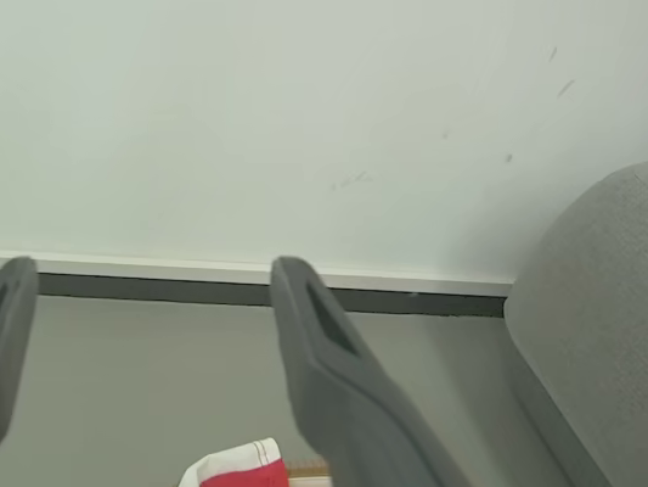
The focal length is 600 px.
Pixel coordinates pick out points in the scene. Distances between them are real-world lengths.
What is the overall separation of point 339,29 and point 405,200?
9.59 inches

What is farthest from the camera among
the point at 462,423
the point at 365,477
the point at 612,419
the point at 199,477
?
the point at 462,423

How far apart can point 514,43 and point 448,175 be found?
16.6cm

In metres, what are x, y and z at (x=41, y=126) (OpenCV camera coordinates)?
(-0.314, -0.137, 0.619)

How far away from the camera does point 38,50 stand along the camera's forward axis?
1.885 ft

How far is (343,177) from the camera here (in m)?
0.768

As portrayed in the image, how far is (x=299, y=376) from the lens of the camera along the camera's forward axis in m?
0.099

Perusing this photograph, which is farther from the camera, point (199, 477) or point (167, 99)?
point (167, 99)

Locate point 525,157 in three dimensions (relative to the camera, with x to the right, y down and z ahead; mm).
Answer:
(242, -107, 823)

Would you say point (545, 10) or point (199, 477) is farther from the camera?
point (545, 10)

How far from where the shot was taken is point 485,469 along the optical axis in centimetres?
73.2

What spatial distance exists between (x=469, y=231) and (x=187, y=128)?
0.411 metres

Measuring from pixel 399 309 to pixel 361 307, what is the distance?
0.058 meters

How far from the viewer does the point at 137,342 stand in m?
0.733

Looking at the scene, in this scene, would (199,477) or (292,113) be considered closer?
(199,477)

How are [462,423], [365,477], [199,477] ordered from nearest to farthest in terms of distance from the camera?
[365,477] < [199,477] < [462,423]

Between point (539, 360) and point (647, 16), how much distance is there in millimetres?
399

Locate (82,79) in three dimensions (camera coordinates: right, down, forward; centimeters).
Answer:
(-25.8, -18.3, 60.6)

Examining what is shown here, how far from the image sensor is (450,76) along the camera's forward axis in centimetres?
73.1

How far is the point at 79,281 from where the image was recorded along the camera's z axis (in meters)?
0.746

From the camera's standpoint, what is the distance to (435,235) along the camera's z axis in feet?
2.810

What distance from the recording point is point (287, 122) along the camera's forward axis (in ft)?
2.313

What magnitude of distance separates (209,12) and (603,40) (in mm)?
444
